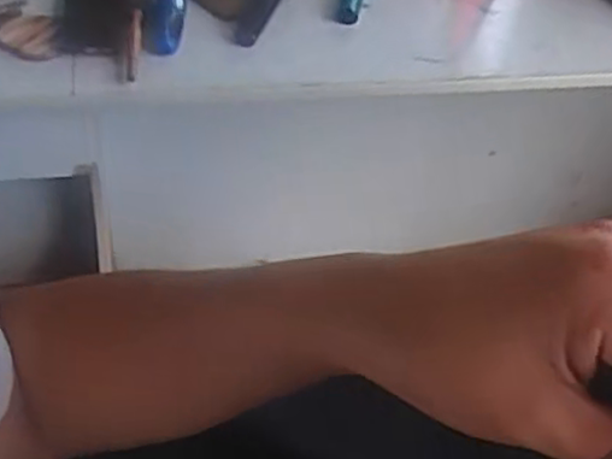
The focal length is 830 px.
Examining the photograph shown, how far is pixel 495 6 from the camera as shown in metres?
1.18

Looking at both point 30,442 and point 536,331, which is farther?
point 30,442

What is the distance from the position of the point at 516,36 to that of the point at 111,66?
1.888 ft

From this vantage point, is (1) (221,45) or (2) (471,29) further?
(2) (471,29)

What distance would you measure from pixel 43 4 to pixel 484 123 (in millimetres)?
617

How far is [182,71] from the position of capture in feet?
3.41

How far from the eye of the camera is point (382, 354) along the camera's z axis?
245mm

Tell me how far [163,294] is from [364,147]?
0.83 meters

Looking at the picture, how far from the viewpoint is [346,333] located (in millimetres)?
248

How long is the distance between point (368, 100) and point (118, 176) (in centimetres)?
34.8

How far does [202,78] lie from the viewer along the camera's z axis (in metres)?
1.05

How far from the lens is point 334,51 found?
42.99 inches

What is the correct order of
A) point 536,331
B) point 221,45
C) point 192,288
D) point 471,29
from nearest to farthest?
point 536,331 → point 192,288 → point 221,45 → point 471,29

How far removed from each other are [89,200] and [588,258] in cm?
99.4

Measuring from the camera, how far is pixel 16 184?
3.598 ft

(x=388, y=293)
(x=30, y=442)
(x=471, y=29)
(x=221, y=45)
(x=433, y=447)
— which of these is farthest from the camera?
(x=471, y=29)

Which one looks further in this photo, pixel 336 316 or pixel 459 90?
pixel 459 90

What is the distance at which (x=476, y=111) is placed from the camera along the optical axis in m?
1.11

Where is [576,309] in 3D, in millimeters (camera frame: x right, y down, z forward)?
(70, 21, 218)

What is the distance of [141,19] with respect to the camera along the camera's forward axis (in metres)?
1.04

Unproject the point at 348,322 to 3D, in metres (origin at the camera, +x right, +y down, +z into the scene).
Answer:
(0.013, 0.028, 0.247)

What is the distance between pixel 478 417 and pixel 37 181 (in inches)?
38.04

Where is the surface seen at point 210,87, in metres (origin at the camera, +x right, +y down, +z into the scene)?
(-0.121, -0.179, 1.055)
